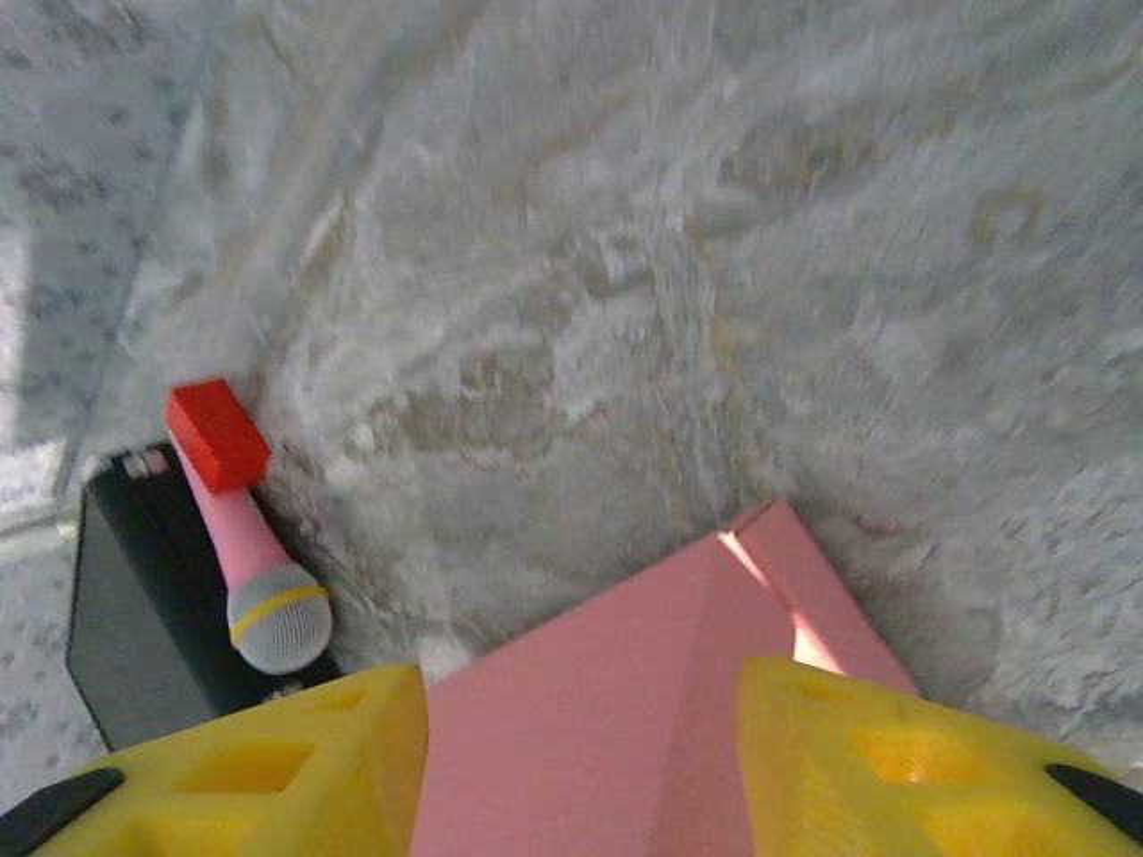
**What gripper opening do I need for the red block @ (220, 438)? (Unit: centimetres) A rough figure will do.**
4 cm

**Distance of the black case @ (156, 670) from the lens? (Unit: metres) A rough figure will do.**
0.41 m

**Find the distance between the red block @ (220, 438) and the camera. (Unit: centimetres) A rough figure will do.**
38 cm

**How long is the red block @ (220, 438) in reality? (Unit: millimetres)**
68 mm

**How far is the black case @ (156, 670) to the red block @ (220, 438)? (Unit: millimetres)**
152 mm

